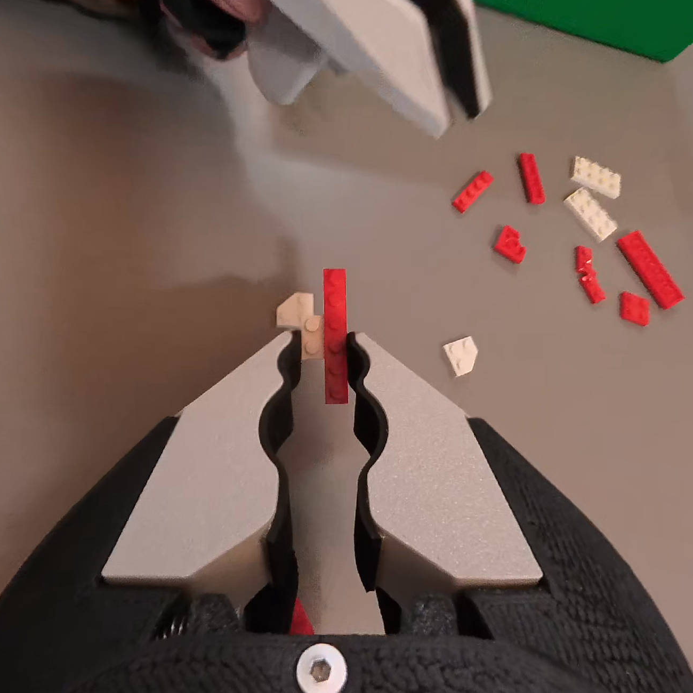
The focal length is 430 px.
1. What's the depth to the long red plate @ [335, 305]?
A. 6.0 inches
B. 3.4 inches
A
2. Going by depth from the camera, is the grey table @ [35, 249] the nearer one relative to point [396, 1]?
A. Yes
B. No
B
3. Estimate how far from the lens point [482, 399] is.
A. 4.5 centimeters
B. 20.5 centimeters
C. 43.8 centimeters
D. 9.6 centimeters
B
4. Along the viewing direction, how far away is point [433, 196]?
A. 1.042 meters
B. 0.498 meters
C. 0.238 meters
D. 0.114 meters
C
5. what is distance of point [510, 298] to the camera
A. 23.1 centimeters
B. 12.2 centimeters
A
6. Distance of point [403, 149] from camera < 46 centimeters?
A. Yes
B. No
A
